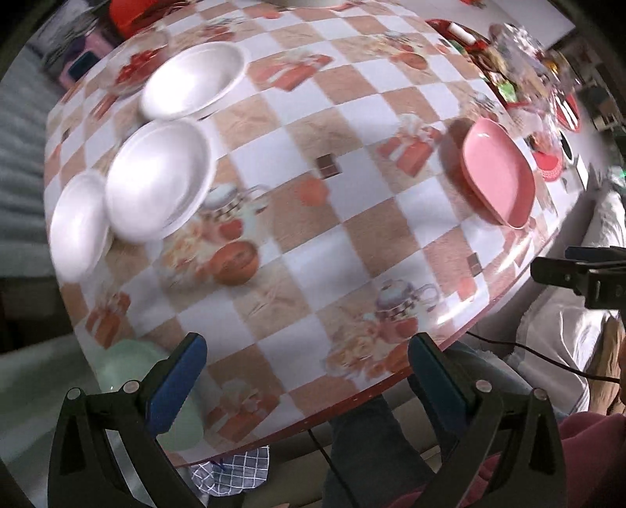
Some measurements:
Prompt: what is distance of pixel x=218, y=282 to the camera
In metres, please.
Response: 0.238 metres.

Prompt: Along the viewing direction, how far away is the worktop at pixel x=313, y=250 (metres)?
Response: 0.241 metres.

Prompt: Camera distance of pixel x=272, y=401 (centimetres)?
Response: 24.2 centimetres.

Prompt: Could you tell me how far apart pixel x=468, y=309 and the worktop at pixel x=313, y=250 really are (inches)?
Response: 8.1 inches.

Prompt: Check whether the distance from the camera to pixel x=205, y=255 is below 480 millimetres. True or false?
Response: True.

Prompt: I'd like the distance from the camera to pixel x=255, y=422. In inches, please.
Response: 9.5 inches.

